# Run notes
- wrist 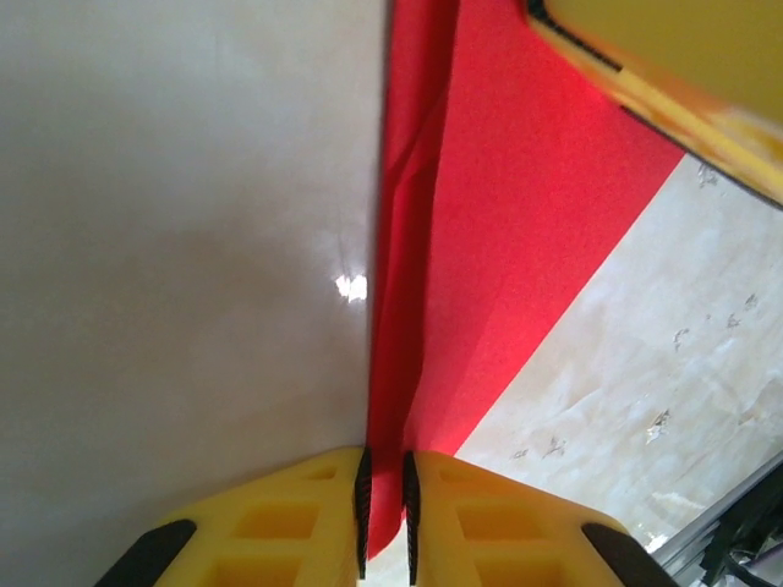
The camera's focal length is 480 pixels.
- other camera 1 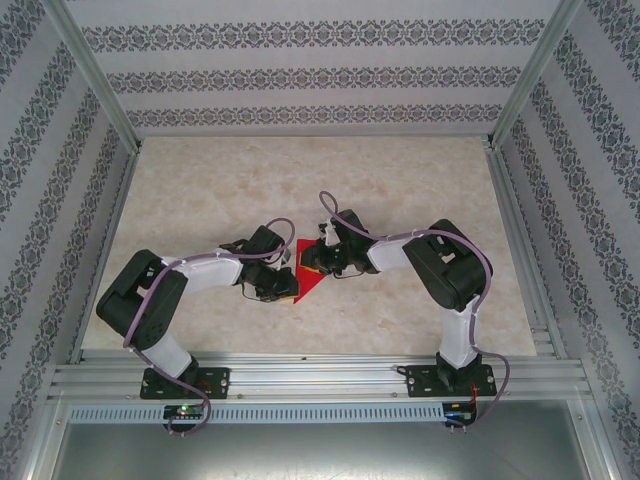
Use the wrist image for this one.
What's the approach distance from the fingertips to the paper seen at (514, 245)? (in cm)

1.6

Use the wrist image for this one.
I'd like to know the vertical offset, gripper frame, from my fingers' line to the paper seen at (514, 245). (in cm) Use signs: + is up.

4.1

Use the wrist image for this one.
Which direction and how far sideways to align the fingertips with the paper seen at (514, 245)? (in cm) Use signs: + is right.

2.3

